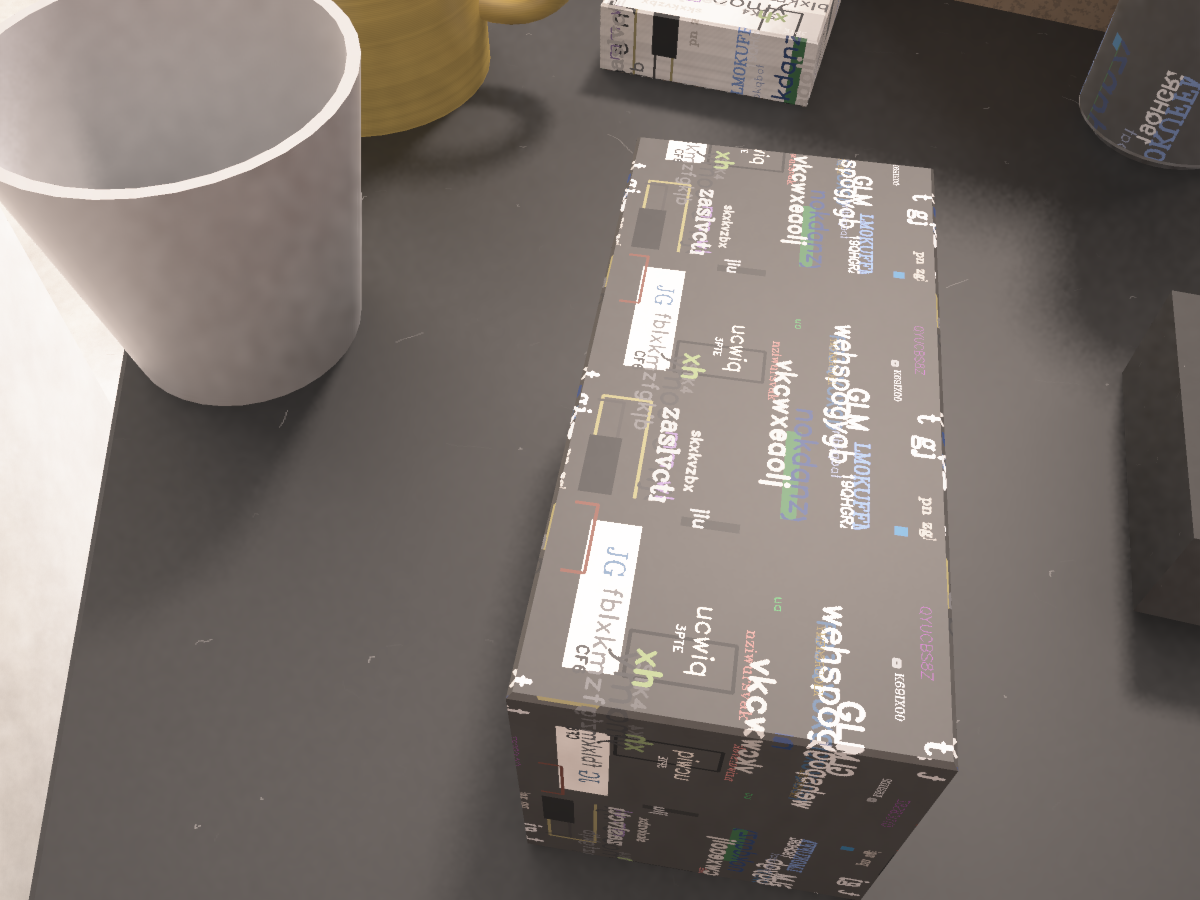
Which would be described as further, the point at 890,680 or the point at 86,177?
the point at 86,177

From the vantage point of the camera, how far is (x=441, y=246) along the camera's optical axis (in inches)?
11.93

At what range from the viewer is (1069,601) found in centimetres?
23.4

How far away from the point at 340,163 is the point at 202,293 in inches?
1.60

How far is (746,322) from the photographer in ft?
0.632

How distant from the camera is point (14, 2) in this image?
2031 millimetres

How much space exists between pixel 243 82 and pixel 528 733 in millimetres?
190

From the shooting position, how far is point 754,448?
17.5 centimetres

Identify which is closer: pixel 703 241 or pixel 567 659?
pixel 567 659

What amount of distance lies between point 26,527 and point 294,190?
661 mm

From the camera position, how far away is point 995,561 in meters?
0.240

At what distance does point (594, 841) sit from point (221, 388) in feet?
0.467

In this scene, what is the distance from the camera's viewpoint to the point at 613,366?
0.186 m

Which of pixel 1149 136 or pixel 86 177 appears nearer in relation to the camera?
pixel 86 177

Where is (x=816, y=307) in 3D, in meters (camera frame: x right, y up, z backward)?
(0.040, 0.026, -0.195)

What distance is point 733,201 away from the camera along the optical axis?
21.3 centimetres

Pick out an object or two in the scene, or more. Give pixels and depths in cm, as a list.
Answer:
- cup (221, 243): 21.5 cm

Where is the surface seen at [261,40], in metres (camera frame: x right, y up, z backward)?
(-0.082, 0.100, -0.257)
